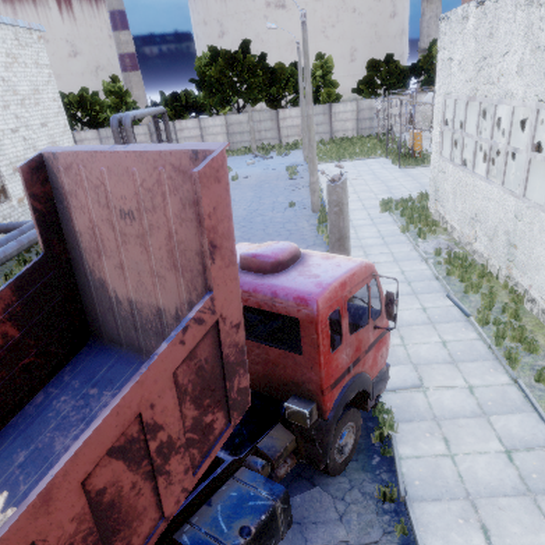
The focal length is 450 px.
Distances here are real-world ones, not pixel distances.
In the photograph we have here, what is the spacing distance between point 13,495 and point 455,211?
17.9 meters

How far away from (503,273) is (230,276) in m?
12.5

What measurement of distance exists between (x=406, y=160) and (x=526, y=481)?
30184 millimetres

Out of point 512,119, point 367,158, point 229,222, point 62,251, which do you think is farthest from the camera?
point 367,158

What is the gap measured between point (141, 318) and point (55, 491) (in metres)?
2.72

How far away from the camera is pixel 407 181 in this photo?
96.6ft

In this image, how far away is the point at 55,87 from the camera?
35.5 metres

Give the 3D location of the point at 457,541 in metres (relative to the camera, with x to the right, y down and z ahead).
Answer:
(2.82, 4.08, 6.17)

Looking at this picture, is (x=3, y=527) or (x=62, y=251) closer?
(x=3, y=527)

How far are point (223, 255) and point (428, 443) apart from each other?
20.5 ft

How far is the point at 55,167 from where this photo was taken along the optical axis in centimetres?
575

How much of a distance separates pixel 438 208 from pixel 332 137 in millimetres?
34246

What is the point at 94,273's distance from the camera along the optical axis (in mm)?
5970

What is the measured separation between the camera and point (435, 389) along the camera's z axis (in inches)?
379

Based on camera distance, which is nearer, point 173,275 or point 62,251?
point 173,275

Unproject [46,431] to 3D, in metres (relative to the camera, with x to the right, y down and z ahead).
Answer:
(-2.81, 2.00, 5.39)

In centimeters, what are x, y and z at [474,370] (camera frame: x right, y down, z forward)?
(476, 232, 1014)

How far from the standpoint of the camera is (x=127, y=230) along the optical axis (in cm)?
522

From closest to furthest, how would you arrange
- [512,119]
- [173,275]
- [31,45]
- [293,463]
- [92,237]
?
[173,275]
[92,237]
[293,463]
[512,119]
[31,45]

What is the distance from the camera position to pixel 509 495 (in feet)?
22.4

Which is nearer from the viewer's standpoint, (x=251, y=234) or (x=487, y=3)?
(x=487, y=3)

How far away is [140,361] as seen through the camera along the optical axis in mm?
5828

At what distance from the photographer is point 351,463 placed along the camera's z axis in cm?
787
